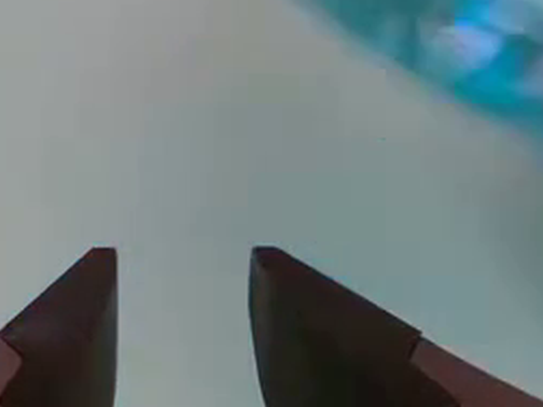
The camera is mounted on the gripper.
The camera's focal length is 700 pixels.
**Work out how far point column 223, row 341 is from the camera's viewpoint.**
Approximately 0.250 m.

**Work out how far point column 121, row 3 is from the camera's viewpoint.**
Approximately 0.406 m.

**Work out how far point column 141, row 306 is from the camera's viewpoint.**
Approximately 0.256 m.

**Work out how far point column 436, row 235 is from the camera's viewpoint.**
Approximately 0.296 m.

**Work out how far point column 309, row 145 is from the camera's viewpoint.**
Approximately 0.327 m.

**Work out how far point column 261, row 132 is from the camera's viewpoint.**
Approximately 0.331 m.

